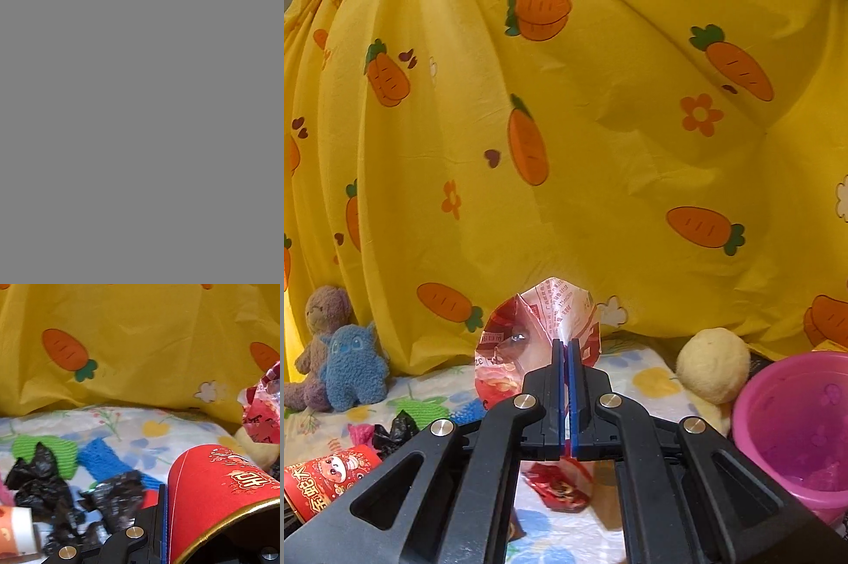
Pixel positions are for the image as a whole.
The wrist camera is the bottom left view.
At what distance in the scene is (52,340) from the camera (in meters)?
0.454

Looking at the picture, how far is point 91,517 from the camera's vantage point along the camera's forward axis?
0.202 m

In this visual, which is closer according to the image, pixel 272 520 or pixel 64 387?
pixel 272 520

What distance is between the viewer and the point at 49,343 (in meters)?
0.454

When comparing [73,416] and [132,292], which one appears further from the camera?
[73,416]

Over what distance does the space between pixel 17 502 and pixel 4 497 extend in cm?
2.8

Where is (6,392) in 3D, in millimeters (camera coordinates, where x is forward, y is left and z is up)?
(406, 296, 73)

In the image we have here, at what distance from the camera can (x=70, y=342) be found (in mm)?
475

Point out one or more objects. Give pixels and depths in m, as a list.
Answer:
- yellow carrot-print curtain (157, 320): 0.405 m
- red paper cup (227, 496): 0.071 m

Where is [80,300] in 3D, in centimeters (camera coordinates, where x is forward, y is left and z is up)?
(42.7, 14.6, 28.7)

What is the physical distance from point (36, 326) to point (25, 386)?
13.5 centimetres

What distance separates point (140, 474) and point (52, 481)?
0.118m

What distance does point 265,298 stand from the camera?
448mm

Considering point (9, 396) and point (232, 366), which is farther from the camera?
point (232, 366)

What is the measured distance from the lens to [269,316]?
47.3cm

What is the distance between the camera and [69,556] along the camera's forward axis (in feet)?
0.208

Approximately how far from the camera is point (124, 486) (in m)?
0.220

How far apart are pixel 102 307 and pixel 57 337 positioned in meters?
0.125
